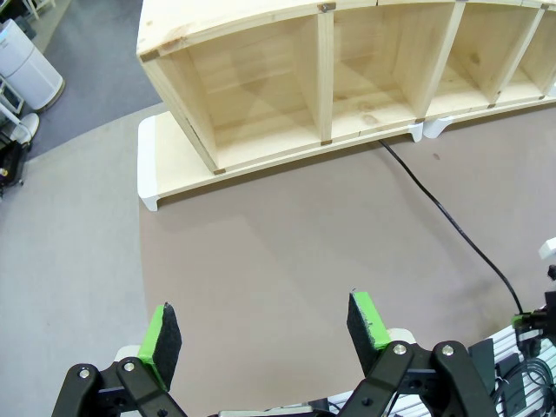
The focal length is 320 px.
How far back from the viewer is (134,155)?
1032 mm

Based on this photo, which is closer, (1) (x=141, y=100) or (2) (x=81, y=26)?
(1) (x=141, y=100)

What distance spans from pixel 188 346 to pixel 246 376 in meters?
0.112

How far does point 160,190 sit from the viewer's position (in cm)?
54.6

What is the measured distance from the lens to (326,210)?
0.550 meters

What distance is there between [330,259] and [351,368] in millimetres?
186

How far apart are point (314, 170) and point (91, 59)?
65.29 inches

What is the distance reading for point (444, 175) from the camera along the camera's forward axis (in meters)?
0.546

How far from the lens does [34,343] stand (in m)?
0.806

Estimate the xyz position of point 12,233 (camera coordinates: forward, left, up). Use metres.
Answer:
(0.988, 1.115, -0.085)

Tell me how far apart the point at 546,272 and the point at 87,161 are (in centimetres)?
143.7

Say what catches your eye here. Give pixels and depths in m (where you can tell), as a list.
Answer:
- cable [452,221]
- wooden shelf [322,77]: 0.386 m

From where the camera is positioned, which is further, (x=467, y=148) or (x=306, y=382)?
(x=467, y=148)

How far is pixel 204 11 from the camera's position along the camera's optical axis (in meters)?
0.300

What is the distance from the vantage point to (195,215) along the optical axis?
579mm

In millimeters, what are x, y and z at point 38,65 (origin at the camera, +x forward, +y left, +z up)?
(1192, 1269, 782)

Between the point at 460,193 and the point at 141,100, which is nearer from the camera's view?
the point at 460,193

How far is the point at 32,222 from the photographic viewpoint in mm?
985
